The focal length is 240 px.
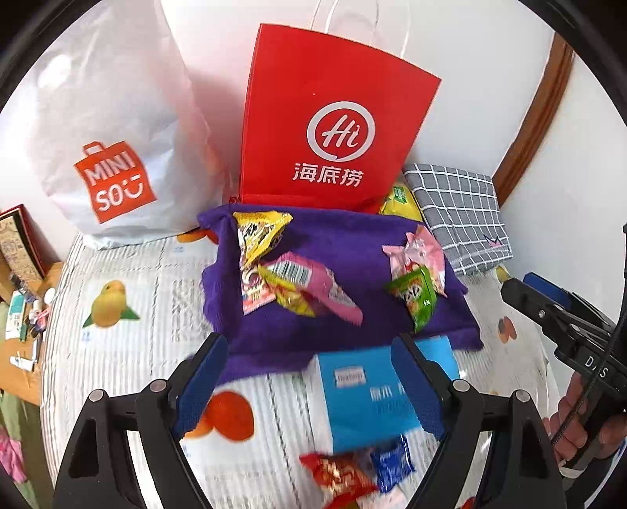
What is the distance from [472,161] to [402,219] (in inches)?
12.36

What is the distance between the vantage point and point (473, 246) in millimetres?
393

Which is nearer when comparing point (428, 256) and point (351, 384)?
point (351, 384)

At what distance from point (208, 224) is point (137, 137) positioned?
0.15m

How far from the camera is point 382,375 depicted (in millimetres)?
185

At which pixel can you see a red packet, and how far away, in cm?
[337,474], 15.0 cm

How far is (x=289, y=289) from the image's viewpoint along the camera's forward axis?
228 mm

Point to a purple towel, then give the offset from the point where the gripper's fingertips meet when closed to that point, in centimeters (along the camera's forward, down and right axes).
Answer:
[314,333], offset (12.4, 3.2, 0.6)

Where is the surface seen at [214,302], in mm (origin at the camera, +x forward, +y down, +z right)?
(219, 30, -91)

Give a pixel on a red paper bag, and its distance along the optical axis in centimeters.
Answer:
[333, 118], 23.1 centimeters

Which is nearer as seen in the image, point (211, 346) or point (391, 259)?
point (211, 346)

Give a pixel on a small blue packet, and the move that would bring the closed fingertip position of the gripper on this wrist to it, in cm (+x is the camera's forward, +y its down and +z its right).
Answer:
(392,462), offset (3.0, 14.1, 7.7)

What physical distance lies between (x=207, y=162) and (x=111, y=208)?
5.13 inches

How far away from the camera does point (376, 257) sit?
1.138 ft

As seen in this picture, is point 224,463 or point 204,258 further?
point 204,258

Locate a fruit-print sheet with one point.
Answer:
(118, 333)

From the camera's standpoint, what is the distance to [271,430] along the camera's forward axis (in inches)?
7.45

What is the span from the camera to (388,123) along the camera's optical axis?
246 millimetres

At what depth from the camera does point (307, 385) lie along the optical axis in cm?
21.3

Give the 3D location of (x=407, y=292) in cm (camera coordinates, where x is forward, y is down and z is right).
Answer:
(28.0, 2.5, 12.1)

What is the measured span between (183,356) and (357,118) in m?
0.32

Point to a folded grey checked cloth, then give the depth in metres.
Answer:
(459, 215), 0.418 metres

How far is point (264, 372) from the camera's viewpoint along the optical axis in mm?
212
